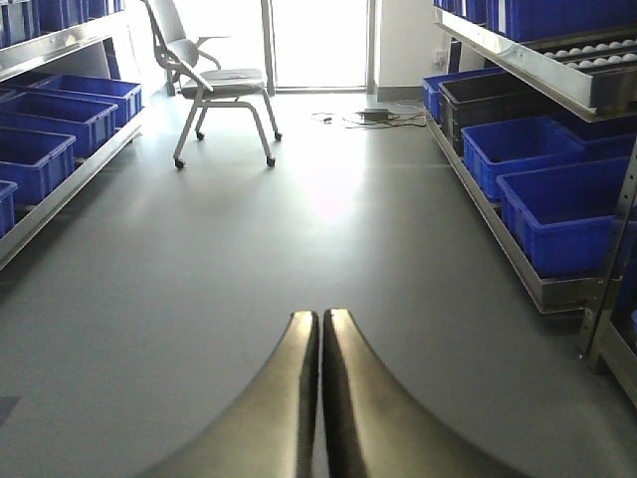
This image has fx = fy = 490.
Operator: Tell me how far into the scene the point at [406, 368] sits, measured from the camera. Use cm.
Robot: 137.2 centimeters
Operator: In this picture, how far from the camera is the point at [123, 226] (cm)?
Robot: 218.6 centimeters
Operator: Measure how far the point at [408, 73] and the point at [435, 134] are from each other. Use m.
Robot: 1.312 meters
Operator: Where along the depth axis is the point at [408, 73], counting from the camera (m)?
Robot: 3.777 meters
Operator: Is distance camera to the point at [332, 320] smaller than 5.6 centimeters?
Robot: no
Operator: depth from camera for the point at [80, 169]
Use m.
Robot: 2.199 meters
